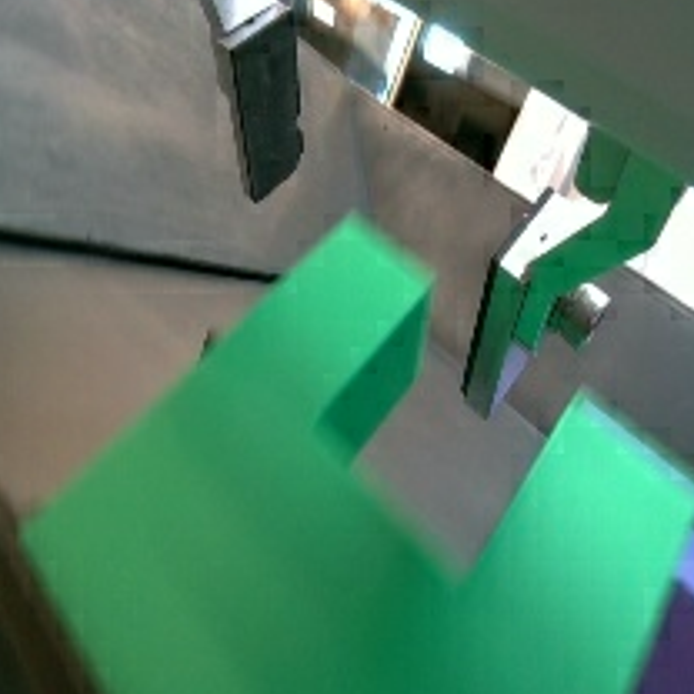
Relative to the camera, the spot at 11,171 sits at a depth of 0.258 m.
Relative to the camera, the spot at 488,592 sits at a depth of 0.096 m.
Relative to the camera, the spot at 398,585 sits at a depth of 0.097 m.
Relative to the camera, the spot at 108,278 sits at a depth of 0.285 m.
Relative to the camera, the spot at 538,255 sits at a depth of 0.098 m.
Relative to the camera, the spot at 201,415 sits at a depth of 0.115 m.
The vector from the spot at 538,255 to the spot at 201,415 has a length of 0.074 m.
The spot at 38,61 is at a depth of 0.284 m.
